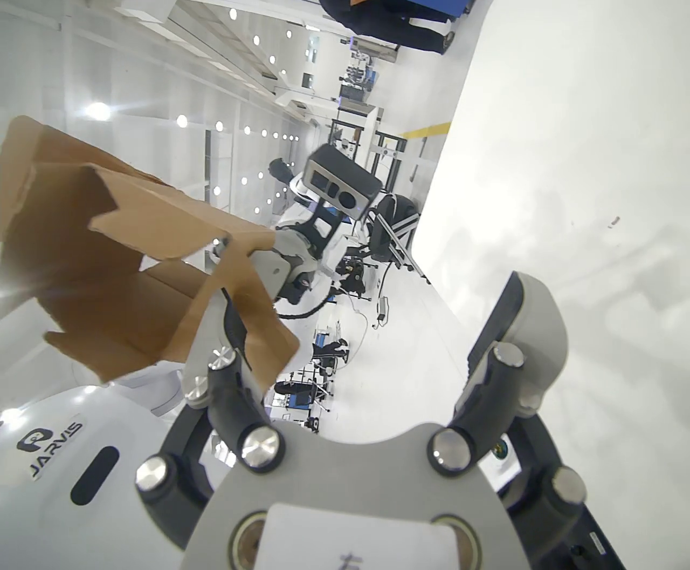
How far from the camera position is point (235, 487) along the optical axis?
5.0 cm

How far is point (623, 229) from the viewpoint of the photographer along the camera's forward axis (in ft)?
0.716

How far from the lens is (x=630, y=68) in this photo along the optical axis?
0.235 meters

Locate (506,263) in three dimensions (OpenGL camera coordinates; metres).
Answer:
(0.198, 0.013, -0.348)

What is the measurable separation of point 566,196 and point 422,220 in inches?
15.60

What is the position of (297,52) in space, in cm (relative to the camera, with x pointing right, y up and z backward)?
(-143.2, 524.8, -599.7)

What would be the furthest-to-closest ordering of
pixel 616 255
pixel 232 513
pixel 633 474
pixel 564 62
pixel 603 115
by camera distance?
1. pixel 564 62
2. pixel 603 115
3. pixel 616 255
4. pixel 633 474
5. pixel 232 513

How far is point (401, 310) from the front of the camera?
109.93 inches

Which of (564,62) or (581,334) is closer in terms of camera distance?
(581,334)

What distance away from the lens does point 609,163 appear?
9.53 inches

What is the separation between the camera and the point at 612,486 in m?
0.182

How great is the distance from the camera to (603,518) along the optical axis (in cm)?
18.0

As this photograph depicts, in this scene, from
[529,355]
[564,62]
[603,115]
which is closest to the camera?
[529,355]

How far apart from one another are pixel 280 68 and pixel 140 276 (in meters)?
7.987

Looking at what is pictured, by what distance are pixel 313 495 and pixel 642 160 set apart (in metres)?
0.331

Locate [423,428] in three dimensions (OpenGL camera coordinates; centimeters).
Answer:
(1.6, -3.7, -6.2)

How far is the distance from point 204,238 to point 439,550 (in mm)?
119

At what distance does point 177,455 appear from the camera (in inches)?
2.48

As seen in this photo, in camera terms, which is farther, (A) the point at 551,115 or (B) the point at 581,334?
(A) the point at 551,115

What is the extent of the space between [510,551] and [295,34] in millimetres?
8198

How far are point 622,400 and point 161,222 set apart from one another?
12.52 inches

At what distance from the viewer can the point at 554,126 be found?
31.8cm

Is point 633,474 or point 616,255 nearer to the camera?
point 633,474
